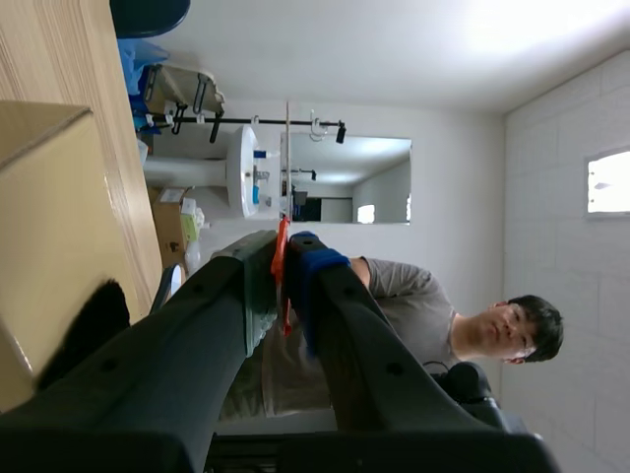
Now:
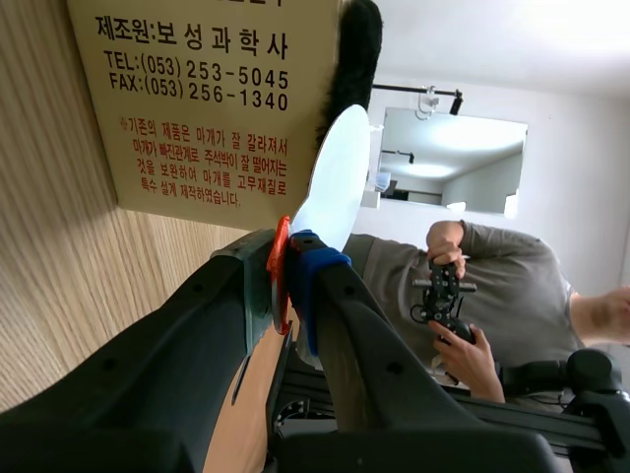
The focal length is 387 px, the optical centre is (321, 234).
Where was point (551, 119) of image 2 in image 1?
[432, 132]
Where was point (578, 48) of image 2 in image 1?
[443, 73]
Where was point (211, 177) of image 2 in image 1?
out of view
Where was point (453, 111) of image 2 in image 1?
[339, 140]
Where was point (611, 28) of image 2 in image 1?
[465, 57]
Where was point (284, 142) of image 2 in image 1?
hidden
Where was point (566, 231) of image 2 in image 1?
[456, 231]
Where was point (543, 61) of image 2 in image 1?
[417, 83]
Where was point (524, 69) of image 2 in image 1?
[402, 90]
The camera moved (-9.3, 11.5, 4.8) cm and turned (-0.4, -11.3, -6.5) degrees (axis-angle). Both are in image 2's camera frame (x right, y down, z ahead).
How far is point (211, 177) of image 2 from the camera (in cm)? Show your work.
Match in image 1: out of view, so can't triangulate
Estimated depth ~ 16.4 cm
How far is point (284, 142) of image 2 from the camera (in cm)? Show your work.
Match in image 1: hidden, so can't triangulate
Estimated depth ~ 14.7 cm
